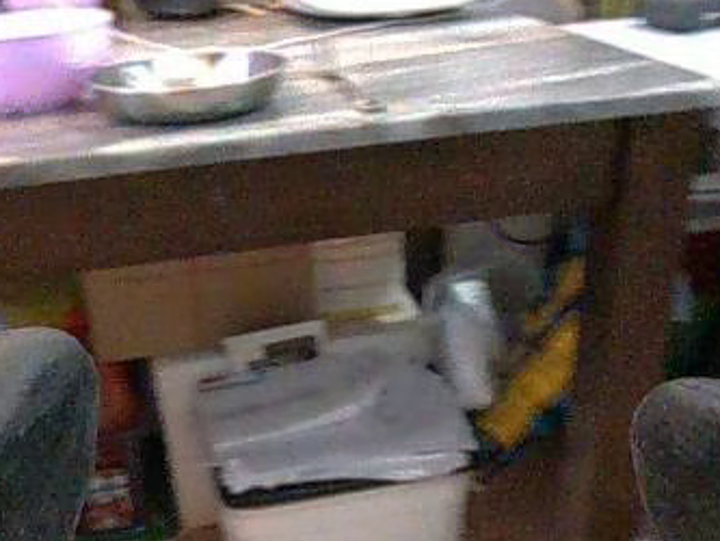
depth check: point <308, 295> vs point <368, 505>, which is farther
point <308, 295>
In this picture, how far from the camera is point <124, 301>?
1.109 m
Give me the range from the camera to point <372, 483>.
1.033 m
